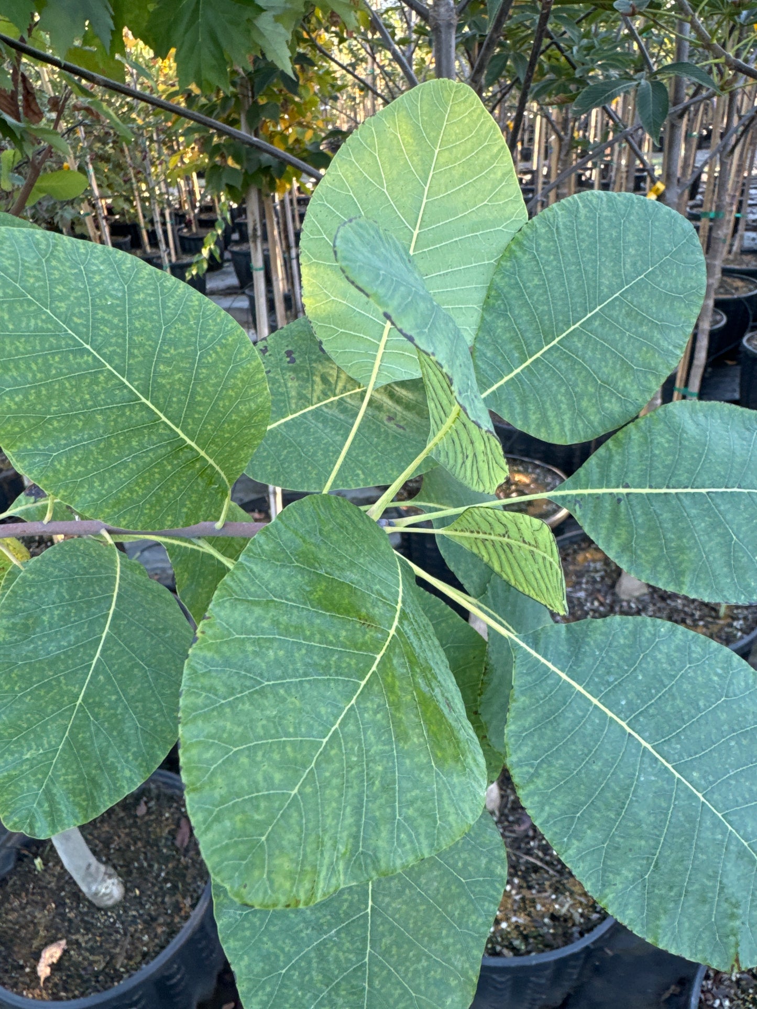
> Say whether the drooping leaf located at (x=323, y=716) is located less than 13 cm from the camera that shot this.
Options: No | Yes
No
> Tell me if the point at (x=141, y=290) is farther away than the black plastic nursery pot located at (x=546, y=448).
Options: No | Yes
No
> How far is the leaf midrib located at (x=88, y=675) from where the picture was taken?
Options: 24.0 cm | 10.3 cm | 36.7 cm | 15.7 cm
36.7 cm
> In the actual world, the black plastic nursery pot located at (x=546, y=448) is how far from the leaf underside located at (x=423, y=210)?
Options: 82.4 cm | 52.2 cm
82.4 cm
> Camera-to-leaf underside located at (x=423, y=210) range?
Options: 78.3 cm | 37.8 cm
37.8 cm
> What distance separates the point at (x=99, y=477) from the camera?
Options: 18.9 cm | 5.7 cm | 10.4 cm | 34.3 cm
34.3 cm
